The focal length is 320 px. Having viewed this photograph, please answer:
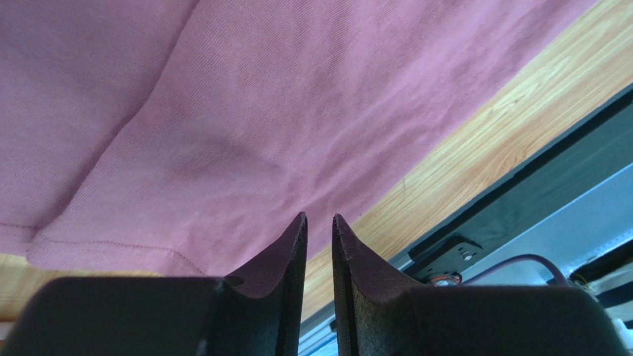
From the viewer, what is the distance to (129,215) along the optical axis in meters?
0.16

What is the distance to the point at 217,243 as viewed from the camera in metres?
0.20

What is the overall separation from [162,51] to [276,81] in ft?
0.14

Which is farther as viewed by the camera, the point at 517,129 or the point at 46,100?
the point at 517,129

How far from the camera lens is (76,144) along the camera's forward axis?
4.93 inches

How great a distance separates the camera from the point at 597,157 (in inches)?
11.63

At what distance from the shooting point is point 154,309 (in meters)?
0.03

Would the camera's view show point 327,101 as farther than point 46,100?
Yes

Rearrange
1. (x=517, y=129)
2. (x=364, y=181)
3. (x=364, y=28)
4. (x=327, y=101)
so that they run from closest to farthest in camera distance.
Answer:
(x=364, y=28) < (x=327, y=101) < (x=364, y=181) < (x=517, y=129)

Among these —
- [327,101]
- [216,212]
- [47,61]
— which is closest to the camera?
[47,61]

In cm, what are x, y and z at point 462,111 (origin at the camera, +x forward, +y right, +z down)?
(18.4, 8.2, -4.1)

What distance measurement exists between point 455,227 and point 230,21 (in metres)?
0.28

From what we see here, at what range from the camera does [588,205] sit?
38.0 centimetres

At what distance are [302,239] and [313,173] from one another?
0.246 feet

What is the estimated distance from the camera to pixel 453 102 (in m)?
0.18

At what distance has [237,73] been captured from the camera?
0.12 m

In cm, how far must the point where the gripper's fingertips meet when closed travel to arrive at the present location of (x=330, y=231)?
8.1

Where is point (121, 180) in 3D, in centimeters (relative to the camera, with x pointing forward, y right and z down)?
(14.0, -8.8, -0.1)

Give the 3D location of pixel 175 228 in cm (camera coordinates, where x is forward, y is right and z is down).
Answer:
(17.7, -8.0, 2.6)

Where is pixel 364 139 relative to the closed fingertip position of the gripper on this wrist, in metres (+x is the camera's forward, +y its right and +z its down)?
(0.029, 0.025, -0.042)

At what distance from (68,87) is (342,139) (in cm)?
11.7

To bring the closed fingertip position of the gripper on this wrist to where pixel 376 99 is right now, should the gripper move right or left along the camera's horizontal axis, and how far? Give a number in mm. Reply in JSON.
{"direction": "right", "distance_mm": 28}

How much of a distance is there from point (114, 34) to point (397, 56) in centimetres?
10.9

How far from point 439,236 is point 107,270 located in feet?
0.90

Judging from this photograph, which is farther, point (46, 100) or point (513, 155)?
point (513, 155)

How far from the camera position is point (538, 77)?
0.19 meters

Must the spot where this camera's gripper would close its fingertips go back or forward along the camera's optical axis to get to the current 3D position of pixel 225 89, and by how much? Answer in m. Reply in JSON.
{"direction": "back", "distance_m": 0.023}
